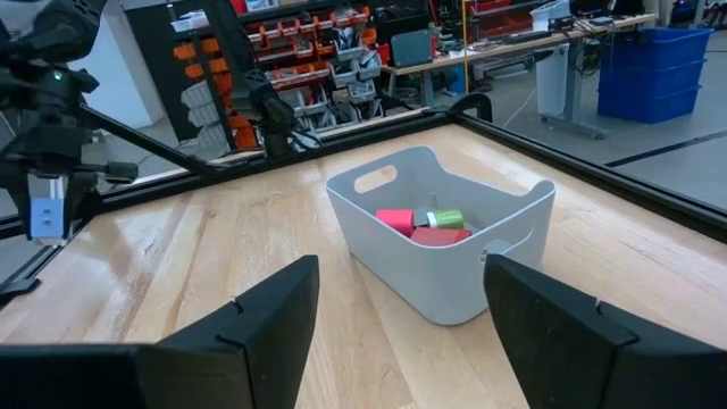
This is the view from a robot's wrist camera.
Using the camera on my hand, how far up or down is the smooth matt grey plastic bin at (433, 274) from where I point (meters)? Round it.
0.08 meters down
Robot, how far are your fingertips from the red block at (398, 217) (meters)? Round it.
0.28 meters
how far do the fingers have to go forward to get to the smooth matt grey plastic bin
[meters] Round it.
0.13 meters
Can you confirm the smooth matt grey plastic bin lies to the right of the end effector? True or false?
true
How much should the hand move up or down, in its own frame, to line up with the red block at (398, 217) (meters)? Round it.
0.09 meters down
